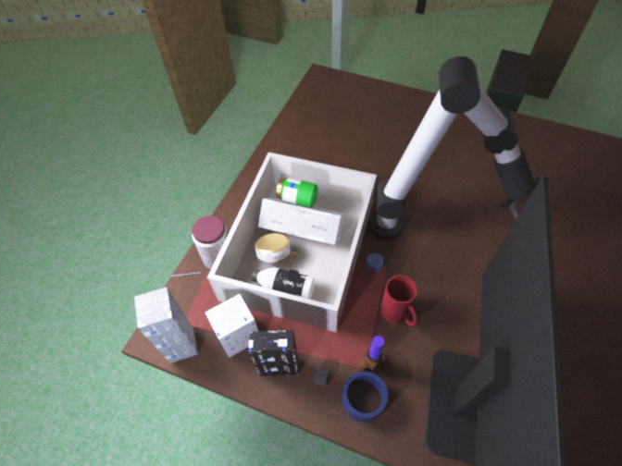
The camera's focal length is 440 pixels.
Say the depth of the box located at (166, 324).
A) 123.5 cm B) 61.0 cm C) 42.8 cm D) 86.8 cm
D)

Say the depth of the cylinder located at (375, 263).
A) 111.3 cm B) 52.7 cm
A)

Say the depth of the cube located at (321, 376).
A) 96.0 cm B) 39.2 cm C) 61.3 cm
A)

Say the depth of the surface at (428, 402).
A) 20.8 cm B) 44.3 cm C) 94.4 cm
C)

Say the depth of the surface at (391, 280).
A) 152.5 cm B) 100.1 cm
B)

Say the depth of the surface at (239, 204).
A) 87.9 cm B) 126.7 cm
B)

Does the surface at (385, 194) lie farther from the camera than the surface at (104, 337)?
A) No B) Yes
A)

